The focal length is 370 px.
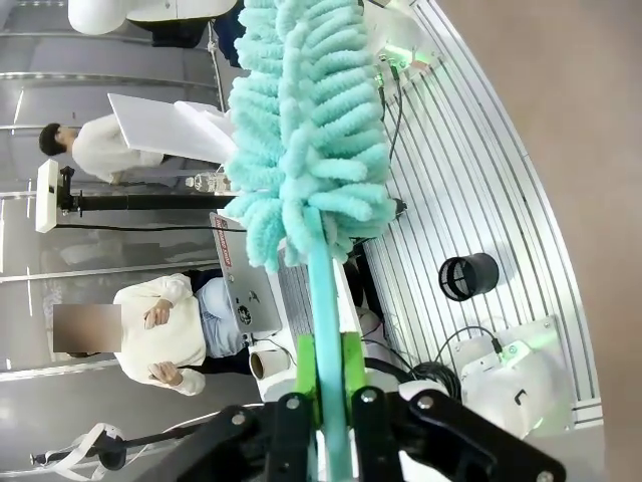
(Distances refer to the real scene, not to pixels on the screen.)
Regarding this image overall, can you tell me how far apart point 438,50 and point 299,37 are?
0.576m

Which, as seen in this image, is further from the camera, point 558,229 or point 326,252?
point 558,229

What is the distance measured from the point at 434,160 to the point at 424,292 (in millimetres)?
241

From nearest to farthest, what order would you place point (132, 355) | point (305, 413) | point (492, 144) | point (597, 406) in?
point (305, 413), point (597, 406), point (492, 144), point (132, 355)

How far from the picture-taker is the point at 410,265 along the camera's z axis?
67.2 cm

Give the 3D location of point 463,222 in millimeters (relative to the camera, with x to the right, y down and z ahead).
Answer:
(247, -49, 568)

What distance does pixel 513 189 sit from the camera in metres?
0.490

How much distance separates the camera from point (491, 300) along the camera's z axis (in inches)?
20.62

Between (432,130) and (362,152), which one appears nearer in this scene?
(362,152)

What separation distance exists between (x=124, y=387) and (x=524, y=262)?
2.268m

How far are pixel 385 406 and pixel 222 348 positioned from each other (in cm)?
147.6

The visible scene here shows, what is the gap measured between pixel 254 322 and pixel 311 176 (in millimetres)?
783

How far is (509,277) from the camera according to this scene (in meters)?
0.499

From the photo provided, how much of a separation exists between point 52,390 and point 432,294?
230.0 centimetres

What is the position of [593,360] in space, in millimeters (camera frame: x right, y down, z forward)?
(379, 148, 376)

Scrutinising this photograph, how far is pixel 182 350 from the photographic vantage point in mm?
1442

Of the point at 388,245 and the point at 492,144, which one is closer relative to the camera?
the point at 492,144

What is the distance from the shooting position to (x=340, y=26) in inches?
5.92

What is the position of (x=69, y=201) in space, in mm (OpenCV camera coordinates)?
(-280, -58, 351)

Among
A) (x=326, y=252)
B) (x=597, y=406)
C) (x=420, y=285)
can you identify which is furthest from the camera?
(x=420, y=285)

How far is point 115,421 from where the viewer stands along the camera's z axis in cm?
184.3

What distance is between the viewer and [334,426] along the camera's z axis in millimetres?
118

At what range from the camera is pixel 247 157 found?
15.1 cm
